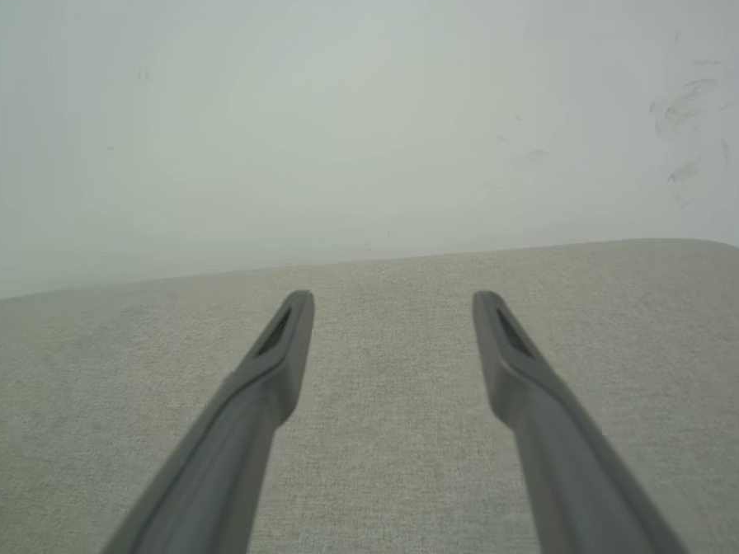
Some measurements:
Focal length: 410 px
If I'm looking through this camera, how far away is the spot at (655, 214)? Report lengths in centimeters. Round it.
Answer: 58
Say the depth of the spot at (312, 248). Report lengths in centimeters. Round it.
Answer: 69
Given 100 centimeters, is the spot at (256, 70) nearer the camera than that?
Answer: Yes.
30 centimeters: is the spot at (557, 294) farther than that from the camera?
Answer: Yes.
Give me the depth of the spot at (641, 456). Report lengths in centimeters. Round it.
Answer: 23
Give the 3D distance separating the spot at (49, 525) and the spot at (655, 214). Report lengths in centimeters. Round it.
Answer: 76
